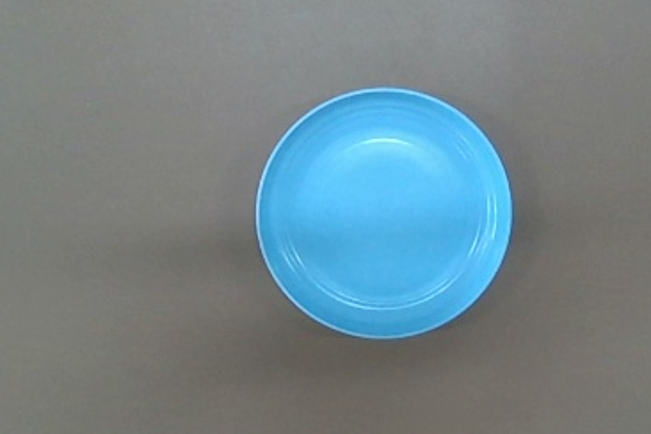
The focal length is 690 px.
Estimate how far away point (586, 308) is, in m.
0.57
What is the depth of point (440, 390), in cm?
58.6
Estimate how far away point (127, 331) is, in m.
0.57
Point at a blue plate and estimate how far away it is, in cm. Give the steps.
Location: (383, 212)
Edges: (294, 123), (474, 303)
Size in the image = sqrt((474 - 294)^2 + (303 - 123)^2) = 255 px
Physical size: about 19.7 cm
Distance = focal length * physical size / size in the image = 690 * 19.7 / 255 = 53.3 cm
